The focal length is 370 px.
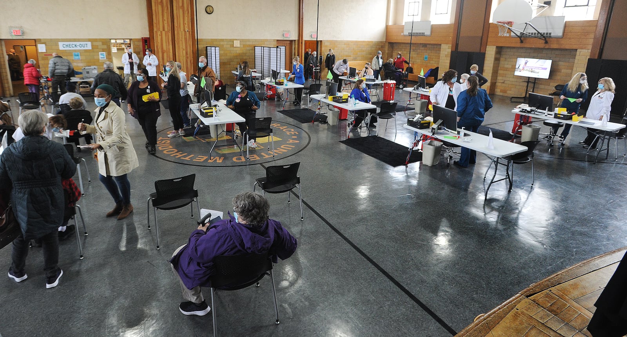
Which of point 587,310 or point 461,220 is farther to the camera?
point 461,220

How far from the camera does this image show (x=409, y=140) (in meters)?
8.33

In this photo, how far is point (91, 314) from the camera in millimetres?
3023

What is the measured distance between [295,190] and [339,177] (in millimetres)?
919

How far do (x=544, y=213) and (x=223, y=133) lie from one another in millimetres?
6149

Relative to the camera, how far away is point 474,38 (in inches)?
600

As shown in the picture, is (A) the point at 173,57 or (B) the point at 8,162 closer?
(B) the point at 8,162

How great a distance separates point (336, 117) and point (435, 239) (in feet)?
18.7

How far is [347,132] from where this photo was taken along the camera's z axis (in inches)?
352

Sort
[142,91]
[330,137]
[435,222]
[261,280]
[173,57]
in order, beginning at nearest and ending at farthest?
[261,280]
[435,222]
[142,91]
[330,137]
[173,57]

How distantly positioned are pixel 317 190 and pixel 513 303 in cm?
368

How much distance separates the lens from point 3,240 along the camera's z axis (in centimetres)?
302

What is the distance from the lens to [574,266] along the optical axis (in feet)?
7.97

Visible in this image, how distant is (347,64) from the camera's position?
1461 centimetres

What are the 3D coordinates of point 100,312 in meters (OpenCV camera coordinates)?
(-1.76, 1.19, 3.04)

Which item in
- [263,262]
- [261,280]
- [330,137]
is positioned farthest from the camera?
[330,137]

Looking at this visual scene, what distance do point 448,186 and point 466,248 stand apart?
6.05 ft

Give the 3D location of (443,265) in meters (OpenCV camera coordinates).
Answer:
(1.35, 1.01, 3.82)

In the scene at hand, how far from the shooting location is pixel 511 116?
36.8ft

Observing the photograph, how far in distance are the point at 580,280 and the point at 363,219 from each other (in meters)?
2.67

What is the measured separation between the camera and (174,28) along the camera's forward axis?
14.3 meters

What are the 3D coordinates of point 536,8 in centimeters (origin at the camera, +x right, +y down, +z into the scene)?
(782, -560, 1294)

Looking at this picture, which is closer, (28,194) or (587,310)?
(587,310)
